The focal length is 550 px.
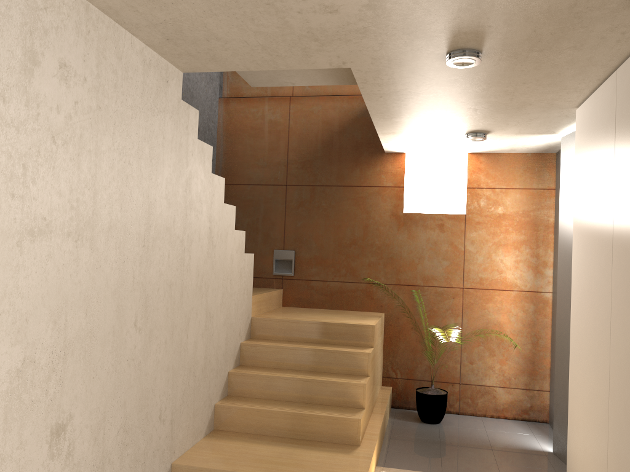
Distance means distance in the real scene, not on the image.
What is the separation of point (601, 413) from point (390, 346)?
2.61m

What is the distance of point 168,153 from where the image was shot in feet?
10.1

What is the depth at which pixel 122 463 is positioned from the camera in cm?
272

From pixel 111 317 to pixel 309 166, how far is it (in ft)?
11.0

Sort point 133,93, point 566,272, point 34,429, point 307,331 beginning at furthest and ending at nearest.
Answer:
1. point 307,331
2. point 566,272
3. point 133,93
4. point 34,429

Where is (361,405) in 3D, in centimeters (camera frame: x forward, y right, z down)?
(393, 33, 122)

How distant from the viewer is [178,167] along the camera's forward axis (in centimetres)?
320

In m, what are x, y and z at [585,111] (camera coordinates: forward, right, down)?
(3.39, 1.68, -0.77)

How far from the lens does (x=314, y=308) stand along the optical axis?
555 cm

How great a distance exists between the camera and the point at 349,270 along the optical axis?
216 inches

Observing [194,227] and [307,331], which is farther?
[307,331]

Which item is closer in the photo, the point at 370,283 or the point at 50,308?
the point at 50,308

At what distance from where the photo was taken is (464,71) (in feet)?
9.86

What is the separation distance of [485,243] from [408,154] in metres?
1.16

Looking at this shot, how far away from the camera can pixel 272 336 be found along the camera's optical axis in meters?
4.60

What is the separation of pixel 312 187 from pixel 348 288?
1.09 meters

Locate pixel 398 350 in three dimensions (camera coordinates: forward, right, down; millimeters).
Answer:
(5364, 826, 1128)

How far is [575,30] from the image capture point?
7.93 ft

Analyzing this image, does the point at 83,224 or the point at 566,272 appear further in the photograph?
the point at 566,272

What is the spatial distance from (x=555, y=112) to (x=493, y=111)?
0.41m

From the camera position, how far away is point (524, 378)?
16.8ft

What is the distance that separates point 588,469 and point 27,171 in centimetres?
322

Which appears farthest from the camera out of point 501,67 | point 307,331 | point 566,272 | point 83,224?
point 307,331
